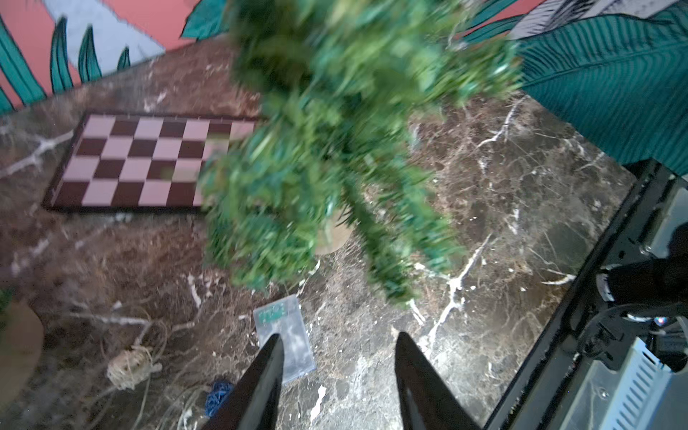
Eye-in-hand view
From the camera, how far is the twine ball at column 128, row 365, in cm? Approx. 23.8 cm
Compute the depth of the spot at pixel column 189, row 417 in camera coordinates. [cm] Approx. 24.5 cm
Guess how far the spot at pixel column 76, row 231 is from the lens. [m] Approx. 0.305 m
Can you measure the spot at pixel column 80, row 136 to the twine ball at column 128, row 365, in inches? Approx. 11.5 in
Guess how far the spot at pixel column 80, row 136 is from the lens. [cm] Approx. 32.7 cm
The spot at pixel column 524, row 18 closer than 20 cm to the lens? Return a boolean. False
